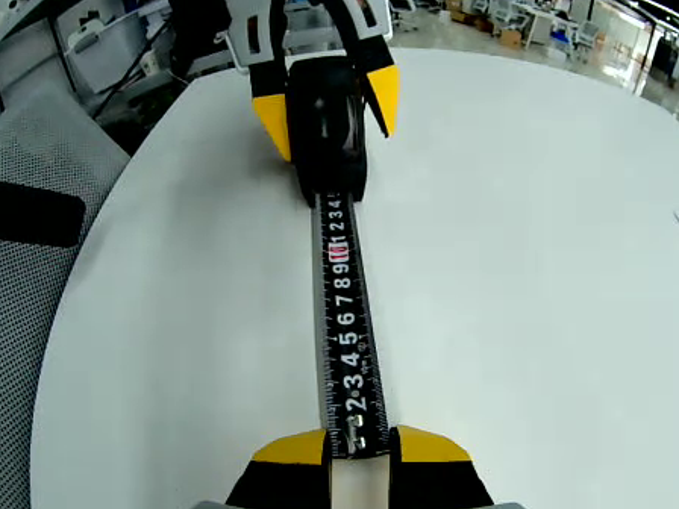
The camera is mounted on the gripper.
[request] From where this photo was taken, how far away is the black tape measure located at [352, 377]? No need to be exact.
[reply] 0.13 m
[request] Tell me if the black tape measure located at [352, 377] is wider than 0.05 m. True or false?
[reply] false
